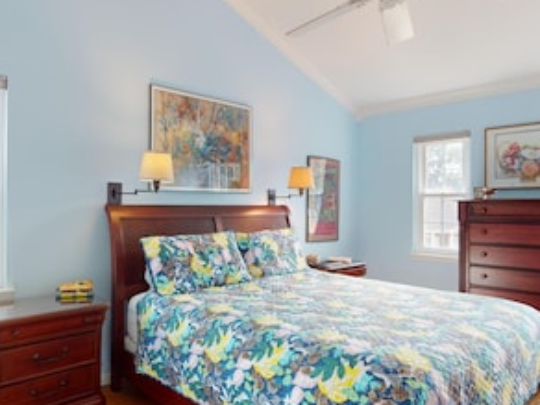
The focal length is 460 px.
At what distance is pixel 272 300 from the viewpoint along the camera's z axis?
8.70 ft

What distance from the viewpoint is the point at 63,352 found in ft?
7.75

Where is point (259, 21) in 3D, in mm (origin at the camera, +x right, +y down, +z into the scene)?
(-140, -1606, 4374)

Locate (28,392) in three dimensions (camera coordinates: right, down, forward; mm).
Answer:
(-1276, 1002, 2205)

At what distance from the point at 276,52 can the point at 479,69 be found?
6.00 ft

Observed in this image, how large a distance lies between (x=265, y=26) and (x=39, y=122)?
2.38m

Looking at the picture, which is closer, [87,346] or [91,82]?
[87,346]

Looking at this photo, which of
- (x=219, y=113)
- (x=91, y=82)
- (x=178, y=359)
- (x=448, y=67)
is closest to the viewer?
(x=178, y=359)

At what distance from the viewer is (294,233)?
4406 mm

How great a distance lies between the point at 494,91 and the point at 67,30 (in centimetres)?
387

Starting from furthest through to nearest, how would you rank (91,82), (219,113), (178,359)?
(219,113) → (91,82) → (178,359)

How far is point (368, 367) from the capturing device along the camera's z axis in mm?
1652

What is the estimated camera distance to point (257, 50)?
4395 mm

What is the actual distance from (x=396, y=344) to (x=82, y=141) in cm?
231

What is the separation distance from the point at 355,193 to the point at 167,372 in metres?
3.78

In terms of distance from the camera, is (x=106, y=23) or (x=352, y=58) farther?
(x=352, y=58)

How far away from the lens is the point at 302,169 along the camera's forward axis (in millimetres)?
4365

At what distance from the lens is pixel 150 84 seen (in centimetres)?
345

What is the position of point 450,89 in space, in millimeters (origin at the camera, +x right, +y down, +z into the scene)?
(1718, -1085, 5051)

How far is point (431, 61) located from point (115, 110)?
294 centimetres

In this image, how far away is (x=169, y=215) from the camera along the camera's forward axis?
3395 millimetres

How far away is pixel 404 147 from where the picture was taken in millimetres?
5434

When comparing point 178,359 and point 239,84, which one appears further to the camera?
point 239,84
